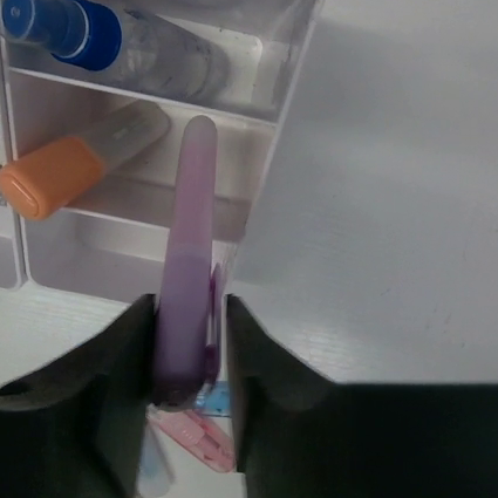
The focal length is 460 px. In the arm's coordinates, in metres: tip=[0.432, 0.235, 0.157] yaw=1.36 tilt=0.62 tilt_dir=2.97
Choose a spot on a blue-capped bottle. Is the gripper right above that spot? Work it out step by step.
Blue-capped bottle: pixel (132, 49)
Where the gripper would land: (189, 305)
Gap right in the picture ≈ -0.024 m
Gap up in the picture ≈ 0.084 m
Picture right, in the arm's axes = (cos(yaw), sin(yaw)) = (cos(1.36), sin(1.36)) = (0.209, 0.978)
Picture up, in the arm's axes = (-sin(yaw), cos(yaw)) = (-0.978, 0.209)
Move = gap right * picture right + gap up * picture up = -0.024 * (0.209, 0.978) + 0.084 * (-0.978, 0.209) = (-0.087, -0.006) m
New position = tip + move = (0.432, 0.235) + (-0.087, -0.006) = (0.345, 0.229) m
Length of the move = sqrt((-0.087)^2 + (-0.006)^2) = 0.087 m
Lined up (within 0.02 m)? 0.087 >= 0.02, so no
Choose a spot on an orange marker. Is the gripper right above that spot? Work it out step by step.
Orange marker: pixel (39, 184)
Where the gripper would land: (189, 305)
Gap right in the picture ≈ -0.056 m
Gap up in the picture ≈ 0.035 m
Picture right, in the arm's axes = (cos(yaw), sin(yaw)) = (cos(1.36), sin(1.36)) = (0.209, 0.978)
Picture up, in the arm's axes = (-sin(yaw), cos(yaw)) = (-0.978, 0.209)
Move = gap right * picture right + gap up * picture up = -0.056 * (0.209, 0.978) + 0.035 * (-0.978, 0.209) = (-0.046, -0.047) m
New position = tip + move = (0.432, 0.235) + (-0.046, -0.047) = (0.386, 0.188) m
Length of the move = sqrt((-0.046)^2 + (-0.047)^2) = 0.066 m
Lined up (within 0.02 m)? 0.066 >= 0.02, so no
